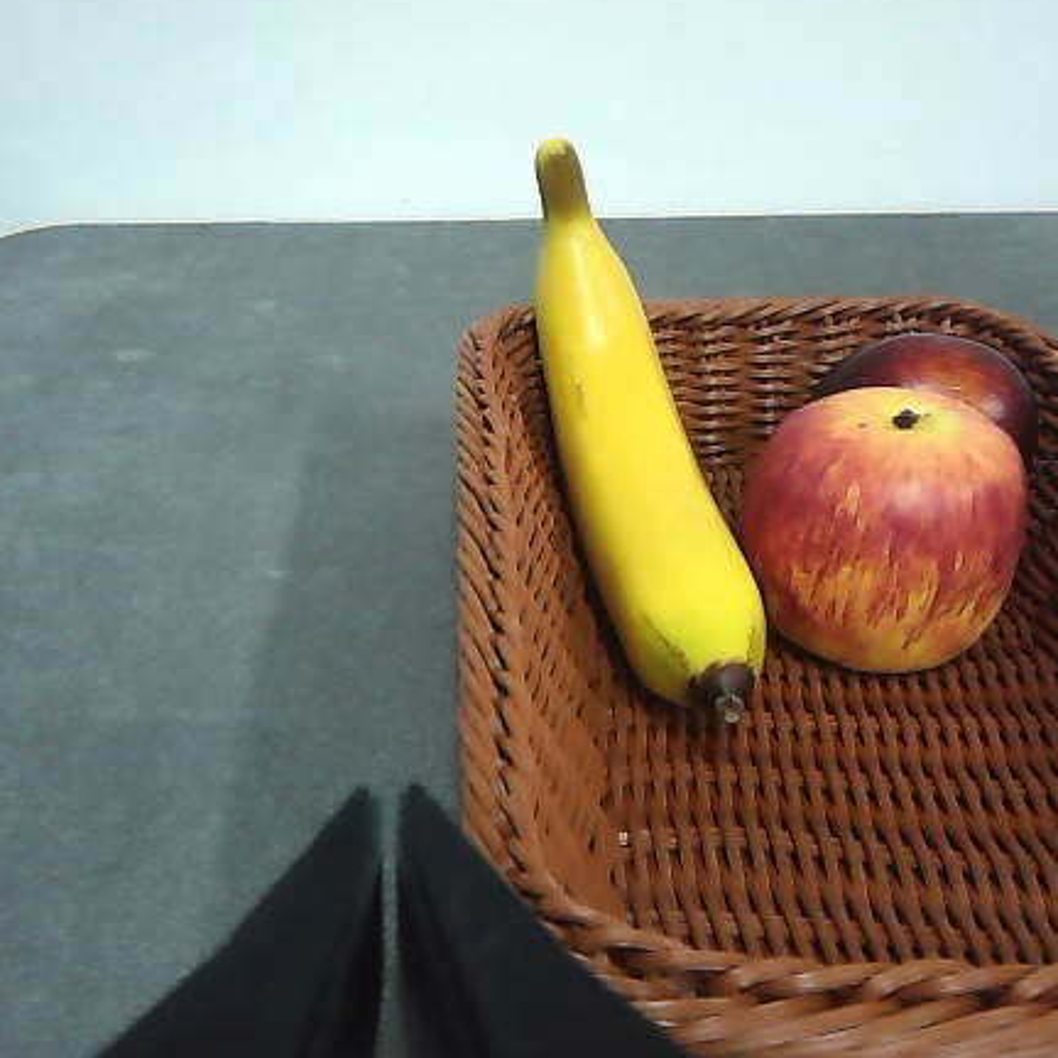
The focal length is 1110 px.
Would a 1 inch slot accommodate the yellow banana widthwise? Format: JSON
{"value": false}
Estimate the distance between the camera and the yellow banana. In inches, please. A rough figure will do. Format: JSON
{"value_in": 11}
